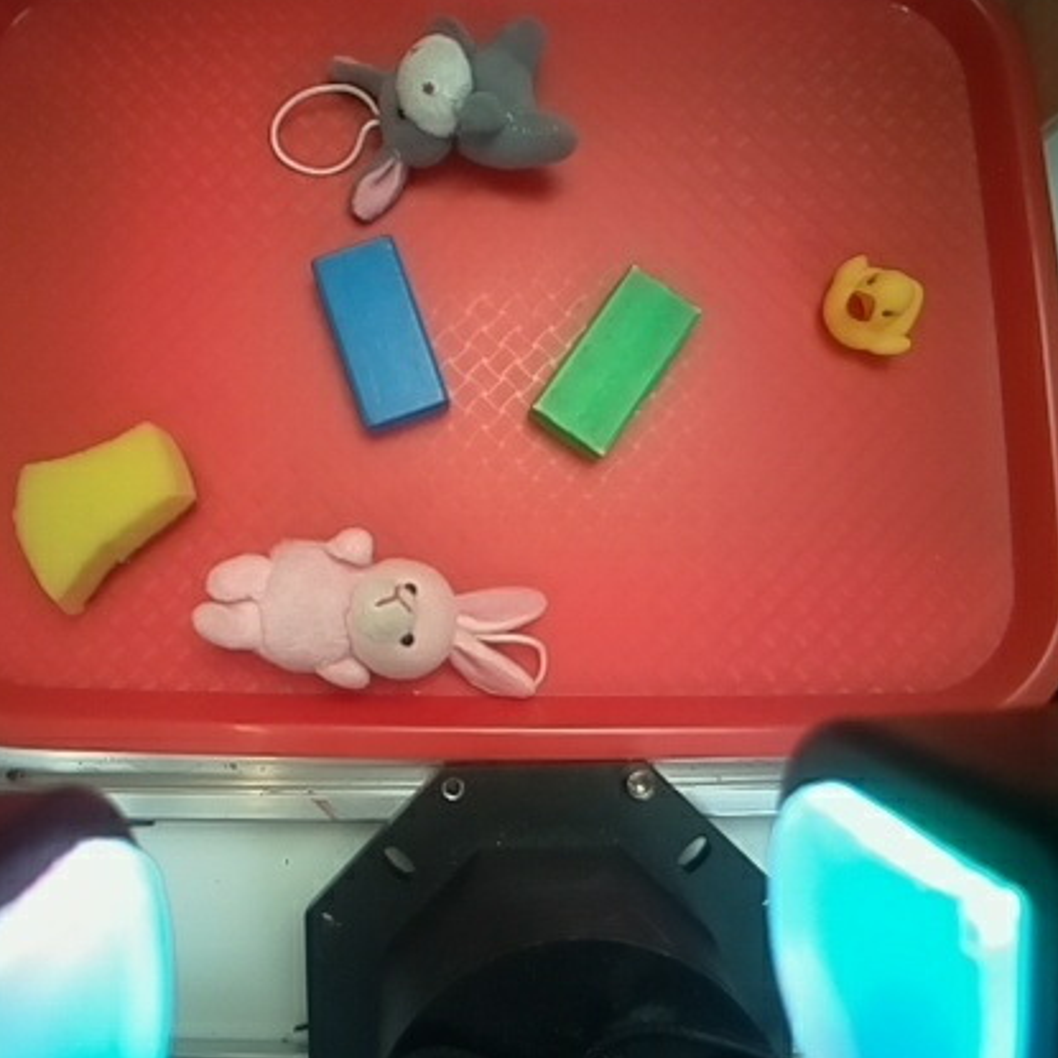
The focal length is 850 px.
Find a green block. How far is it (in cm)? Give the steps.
Location: (638, 332)
Edges: (565, 436), (670, 288)
Size in the image = √((670 - 565)² + (436 - 288)²) = 181 px
Physical size ≈ 6.2 cm
Depth = focal length · physical size / size in the image = 850 · 6.2 / 181 = 29.1 cm
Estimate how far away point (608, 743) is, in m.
0.263
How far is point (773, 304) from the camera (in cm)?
29.6
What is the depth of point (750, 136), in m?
0.301
